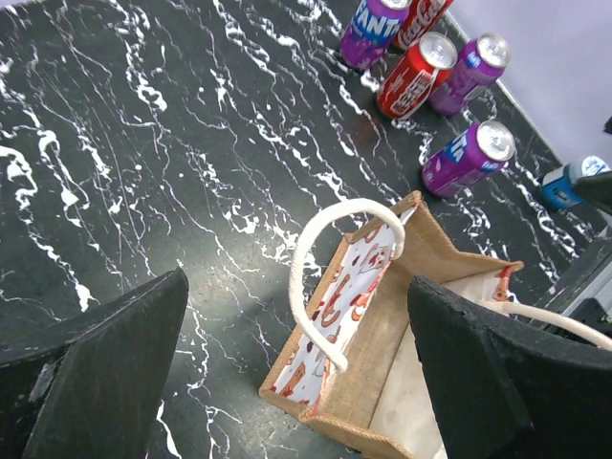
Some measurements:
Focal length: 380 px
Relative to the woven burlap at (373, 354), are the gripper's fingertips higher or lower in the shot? higher
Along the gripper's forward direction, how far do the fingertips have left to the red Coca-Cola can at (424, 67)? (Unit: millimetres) 372 mm
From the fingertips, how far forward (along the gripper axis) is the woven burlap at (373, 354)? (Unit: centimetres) 9.5 cm
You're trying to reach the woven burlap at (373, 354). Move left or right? right
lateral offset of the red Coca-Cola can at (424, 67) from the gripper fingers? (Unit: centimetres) 15.3 cm to the right
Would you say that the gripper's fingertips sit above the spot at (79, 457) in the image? yes
